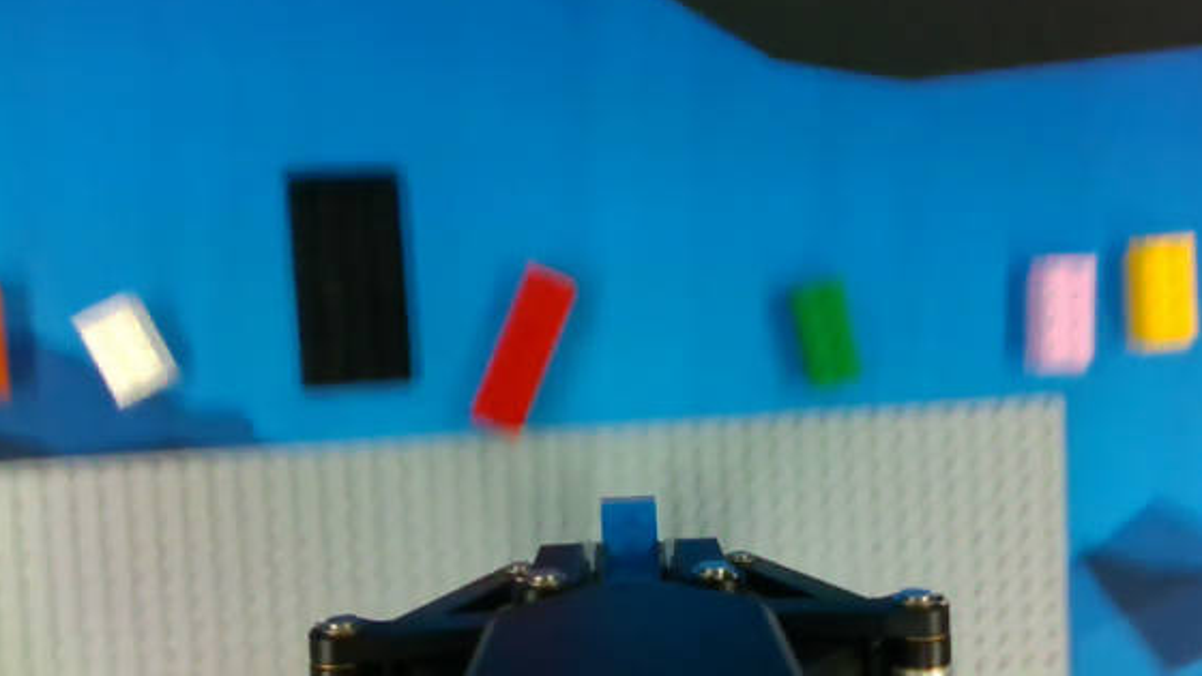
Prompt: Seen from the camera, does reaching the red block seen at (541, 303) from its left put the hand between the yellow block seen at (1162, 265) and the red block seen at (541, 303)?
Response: No.

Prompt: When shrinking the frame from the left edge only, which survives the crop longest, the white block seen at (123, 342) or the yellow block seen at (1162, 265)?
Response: The yellow block.

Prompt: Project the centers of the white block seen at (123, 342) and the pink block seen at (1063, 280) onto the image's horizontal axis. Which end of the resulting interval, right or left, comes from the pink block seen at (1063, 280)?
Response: Right.

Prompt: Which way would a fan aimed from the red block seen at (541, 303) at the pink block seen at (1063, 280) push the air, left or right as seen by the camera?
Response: Right.

